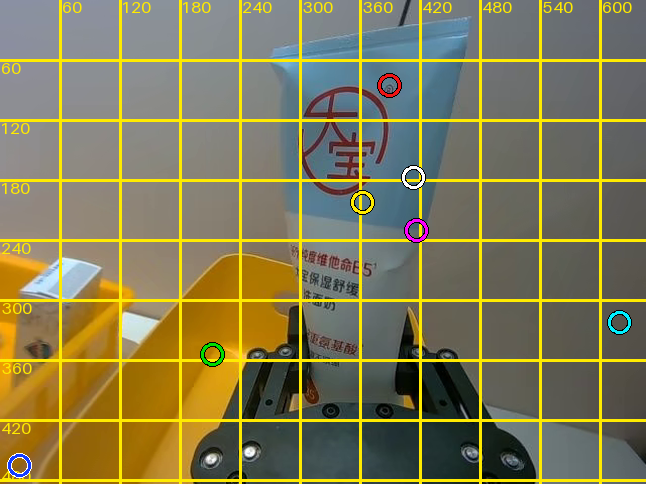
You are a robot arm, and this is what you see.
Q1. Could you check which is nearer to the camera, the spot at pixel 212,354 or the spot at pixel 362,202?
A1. spot at pixel 362,202

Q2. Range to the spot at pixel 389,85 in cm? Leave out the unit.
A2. 12.7

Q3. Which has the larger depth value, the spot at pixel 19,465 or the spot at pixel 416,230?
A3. spot at pixel 19,465

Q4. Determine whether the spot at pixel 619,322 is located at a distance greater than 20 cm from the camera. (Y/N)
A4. Y.

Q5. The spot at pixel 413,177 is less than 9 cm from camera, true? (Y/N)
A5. N.

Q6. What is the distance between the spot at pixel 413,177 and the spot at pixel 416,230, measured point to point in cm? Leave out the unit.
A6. 1.8

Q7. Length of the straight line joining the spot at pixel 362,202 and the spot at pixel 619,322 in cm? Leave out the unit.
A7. 44.4

